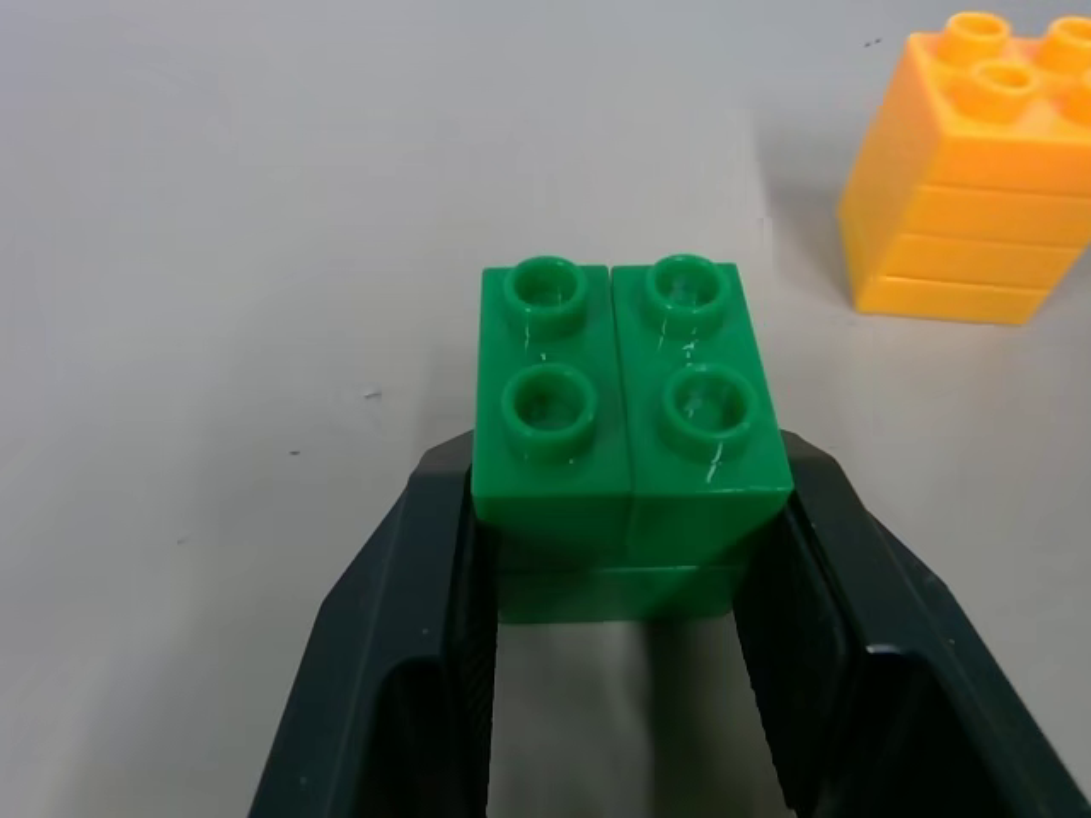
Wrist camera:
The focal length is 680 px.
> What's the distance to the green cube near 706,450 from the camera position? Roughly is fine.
~7 cm
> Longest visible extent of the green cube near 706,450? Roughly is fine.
~4 cm
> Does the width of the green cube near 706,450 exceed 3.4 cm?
no
